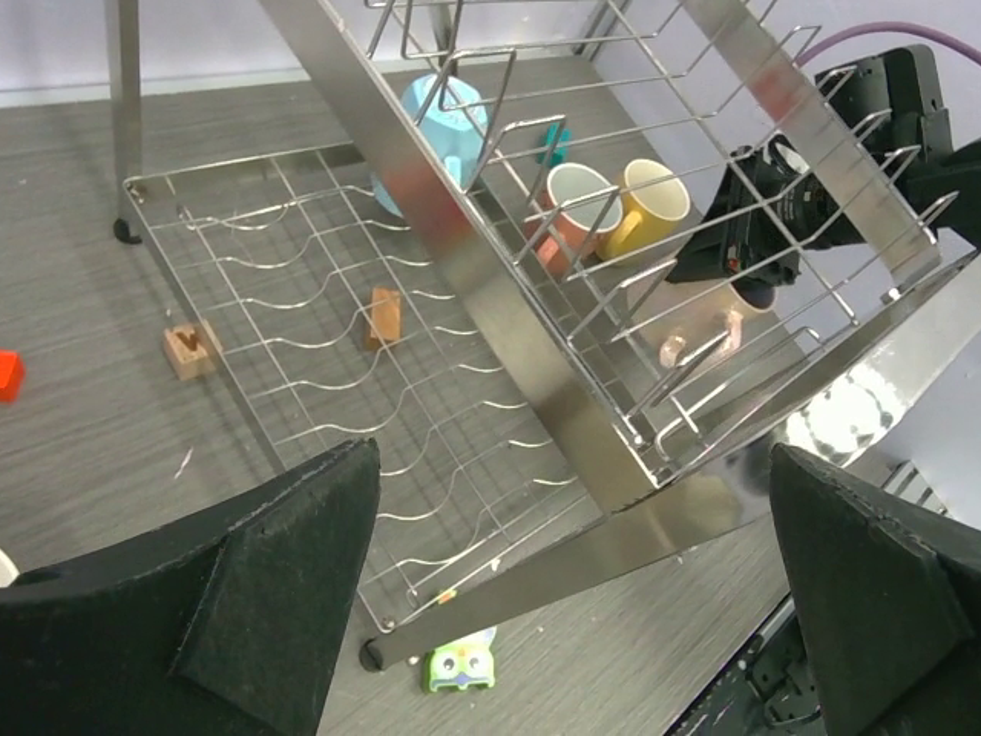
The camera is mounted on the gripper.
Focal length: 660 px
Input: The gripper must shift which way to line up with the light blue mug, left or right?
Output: Left.
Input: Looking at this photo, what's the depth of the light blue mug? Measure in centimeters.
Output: Approx. 52.1 cm.
